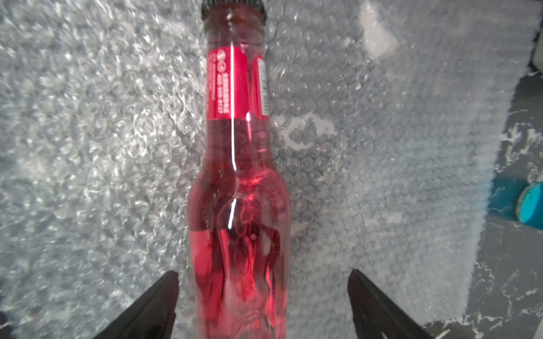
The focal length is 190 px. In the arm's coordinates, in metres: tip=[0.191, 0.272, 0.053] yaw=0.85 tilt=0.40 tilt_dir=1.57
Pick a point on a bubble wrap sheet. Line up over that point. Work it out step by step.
Bubble wrap sheet: pixel (393, 76)
Going straight down, the gripper lands at: (246, 233)
Error right in the picture ≈ 0.116 m
Error up in the picture ≈ 0.106 m
Picture right, in the arm's axes = (cos(yaw), sin(yaw)) = (cos(0.85), sin(0.85)) = (0.660, 0.751)
Picture up, in the arm's axes = (-sin(yaw), cos(yaw)) = (-0.751, 0.660)
Move = error right · picture right + error up · picture up = 0.116 · (0.660, 0.751) + 0.106 · (-0.751, 0.660) = (-0.003, 0.157) m
Goal = tip + move = (0.191, 0.272) + (-0.003, 0.157) = (0.188, 0.429) m
Length of the move = √((-0.003)² + 0.157²) = 0.157 m
Already lined up (within 0.02 m)? 0.157 ≥ 0.02, so no
